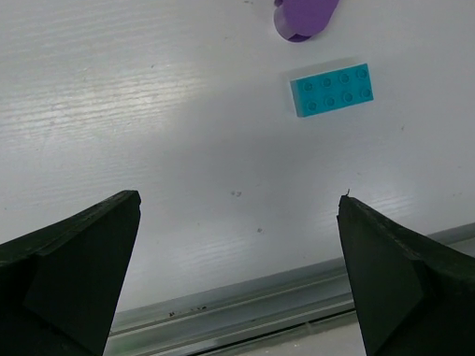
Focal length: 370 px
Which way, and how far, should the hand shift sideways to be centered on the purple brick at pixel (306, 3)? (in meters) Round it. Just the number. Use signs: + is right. +0.05
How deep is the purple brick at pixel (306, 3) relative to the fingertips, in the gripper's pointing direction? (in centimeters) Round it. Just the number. 19
